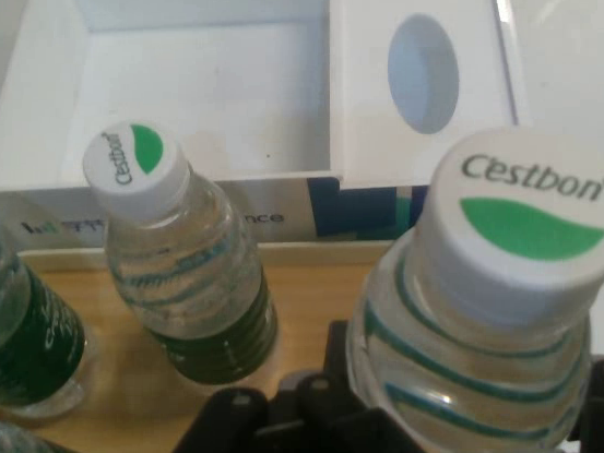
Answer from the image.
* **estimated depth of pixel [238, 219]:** 27 cm
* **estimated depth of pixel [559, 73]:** 46 cm
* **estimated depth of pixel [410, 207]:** 36 cm
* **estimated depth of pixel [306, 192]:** 36 cm
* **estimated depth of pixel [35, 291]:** 31 cm
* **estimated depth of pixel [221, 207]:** 25 cm
